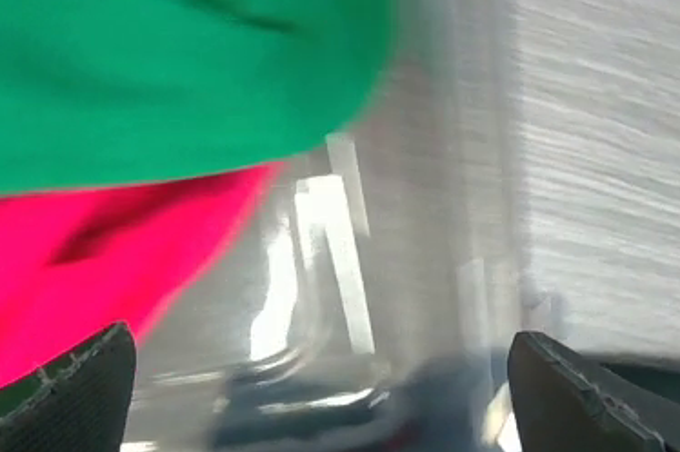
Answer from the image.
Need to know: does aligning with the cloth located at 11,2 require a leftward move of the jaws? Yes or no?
Yes.

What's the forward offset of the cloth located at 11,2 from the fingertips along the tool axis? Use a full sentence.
In the pointing direction, the distance still to close between the jaws and the cloth located at 11,2 is 0.099 m.

